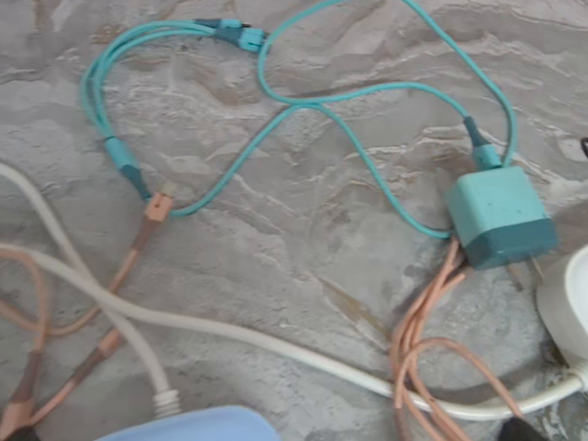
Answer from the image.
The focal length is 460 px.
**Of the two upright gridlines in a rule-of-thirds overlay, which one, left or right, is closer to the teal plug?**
Right

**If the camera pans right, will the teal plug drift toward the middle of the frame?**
Yes

